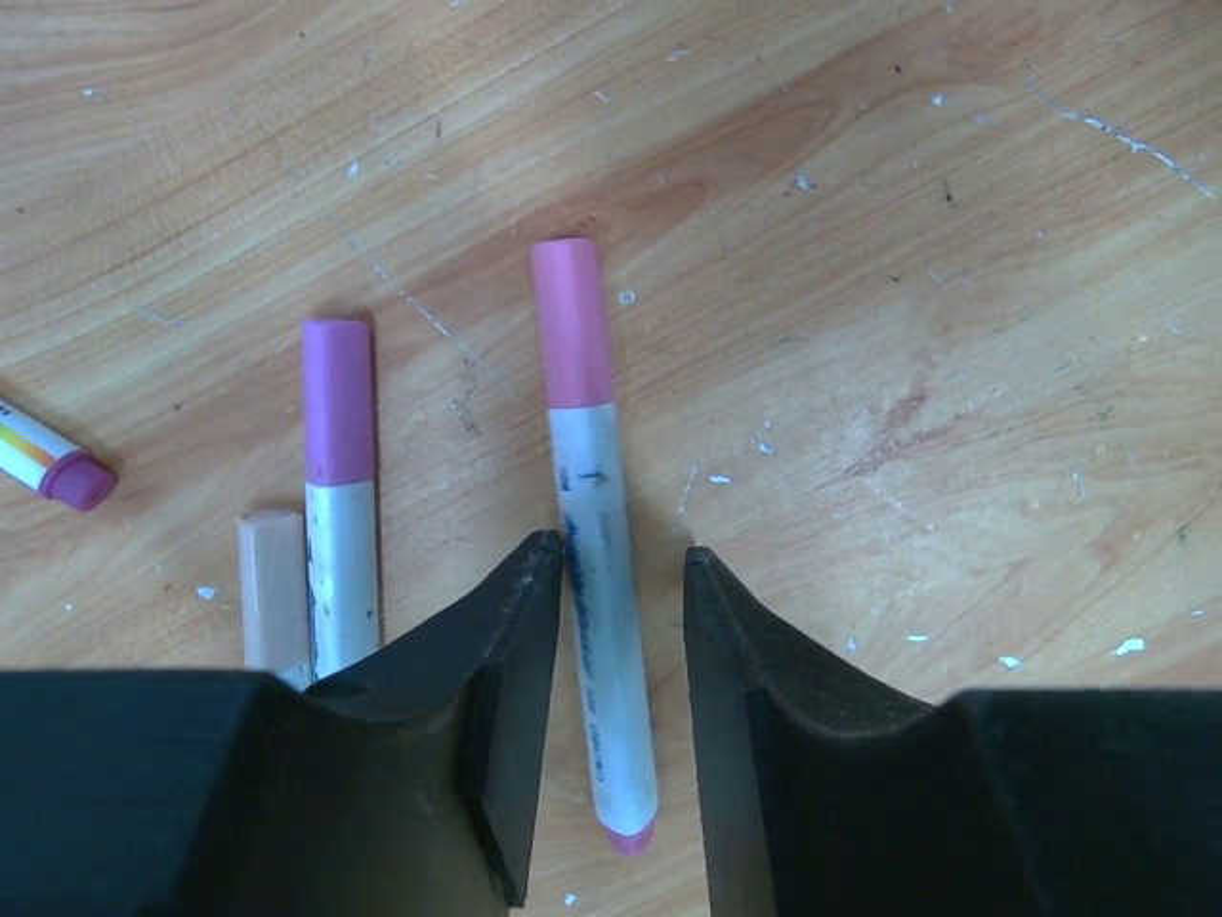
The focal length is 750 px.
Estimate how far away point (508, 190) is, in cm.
14.0
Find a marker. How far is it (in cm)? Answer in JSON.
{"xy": [575, 342], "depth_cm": 13.7}
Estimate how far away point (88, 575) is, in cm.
15.0
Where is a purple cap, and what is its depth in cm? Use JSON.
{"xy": [79, 478], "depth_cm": 13.8}
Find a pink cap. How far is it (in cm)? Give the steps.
Pixel: (337, 362)
Opposite edges: (336, 319), (340, 483)
Span in the image = √((340 − 336)² + (483 − 319)²) = 164 px
True span ≈ 3.0 cm
Depth = focal length × true span ÷ span in the image = 750 × 3.0 ÷ 164 = 13.7 cm
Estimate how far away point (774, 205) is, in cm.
14.2
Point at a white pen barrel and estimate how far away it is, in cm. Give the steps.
Pixel: (592, 491)
Opposite edges: (581, 409), (631, 834)
Span in the image = √((631 − 581)² + (834 − 409)²) = 428 px
True span ≈ 8.6 cm
Depth = focal length × true span ÷ span in the image = 750 × 8.6 ÷ 428 = 15.1 cm
